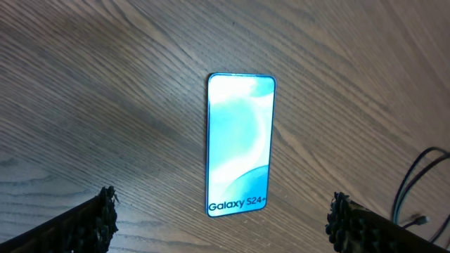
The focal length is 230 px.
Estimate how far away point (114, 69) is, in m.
0.201
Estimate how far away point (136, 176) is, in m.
0.225
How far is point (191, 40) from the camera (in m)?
0.218
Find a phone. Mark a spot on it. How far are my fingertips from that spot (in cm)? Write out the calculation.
Where the fingertips would meet: pixel (223, 207), depth ~ 9.5 cm
Phone: pixel (241, 92), depth ~ 23.7 cm
Ahead = object depth - fingertip depth = 23.7 - 9.5 = 14.2 cm
Right of the fingertips ~ 1.7 cm
Down from the fingertips ~ -6.9 cm
Total distance = sqrt(ahead**2 + right**2 + down**2) = sqrt(14.2**2 + 1.7**2 + (-6.9)**2) = 15.9 cm
